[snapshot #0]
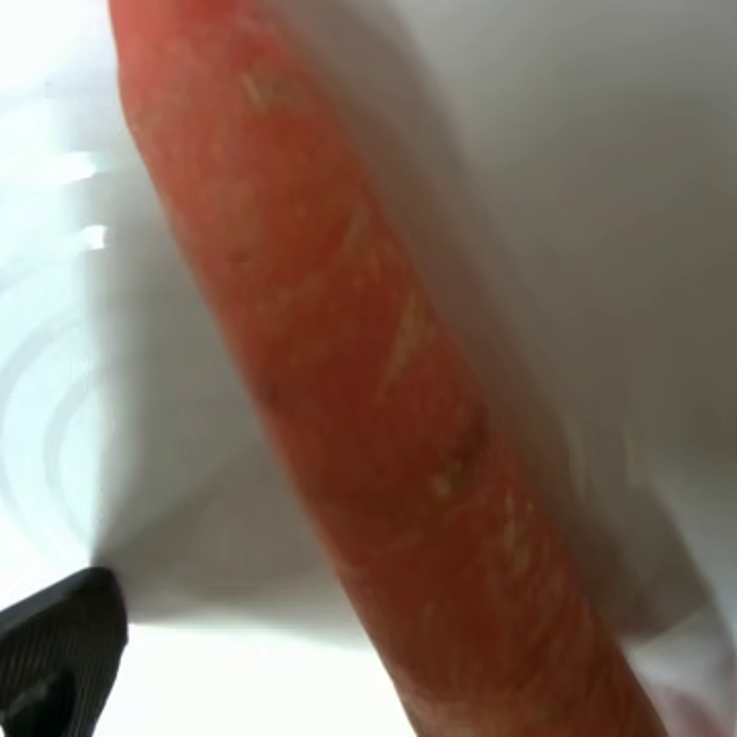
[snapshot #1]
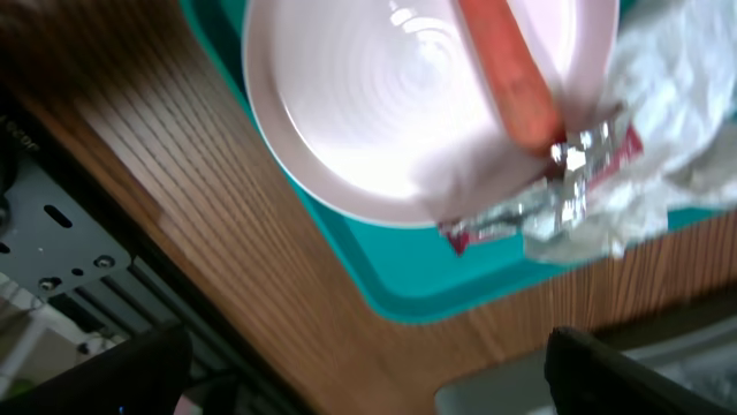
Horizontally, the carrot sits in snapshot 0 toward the right.
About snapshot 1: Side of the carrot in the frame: right.
